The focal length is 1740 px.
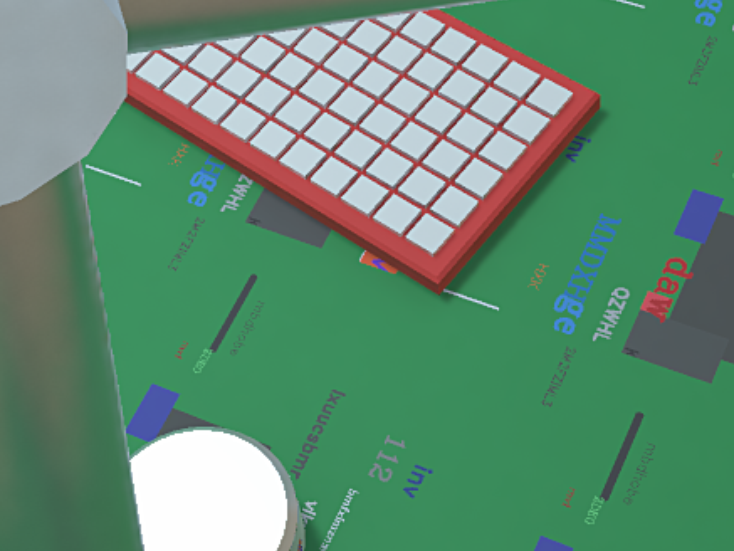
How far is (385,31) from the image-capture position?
0.871 meters

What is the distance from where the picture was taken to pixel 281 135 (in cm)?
84.2

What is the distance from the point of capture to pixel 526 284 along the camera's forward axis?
80.7 cm

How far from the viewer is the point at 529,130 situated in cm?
83.1

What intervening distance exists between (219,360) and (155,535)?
10.8 cm

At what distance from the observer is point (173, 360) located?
80.1cm

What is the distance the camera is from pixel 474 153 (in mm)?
831

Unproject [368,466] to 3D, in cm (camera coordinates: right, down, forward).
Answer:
(0.1, 8.4, 76.5)

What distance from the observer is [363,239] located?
0.814m

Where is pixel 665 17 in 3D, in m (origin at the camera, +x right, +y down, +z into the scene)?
(0.149, -0.129, 0.881)

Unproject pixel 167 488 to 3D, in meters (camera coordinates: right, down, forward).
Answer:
(-0.084, 0.089, 0.728)

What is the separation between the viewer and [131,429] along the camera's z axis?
78.4cm

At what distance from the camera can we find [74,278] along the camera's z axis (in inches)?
13.23
